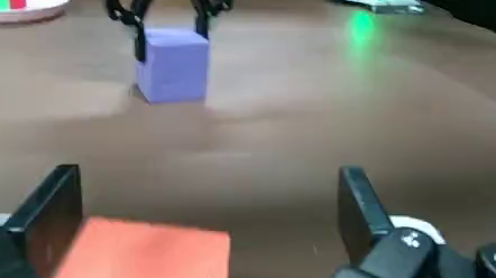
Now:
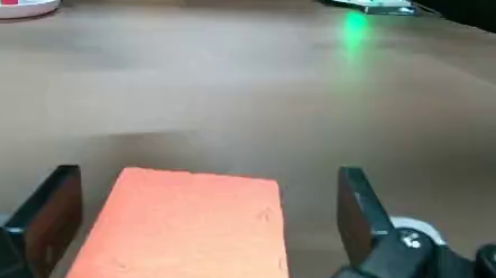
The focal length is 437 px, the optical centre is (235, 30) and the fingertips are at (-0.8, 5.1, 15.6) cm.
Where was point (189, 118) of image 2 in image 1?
[190, 124]
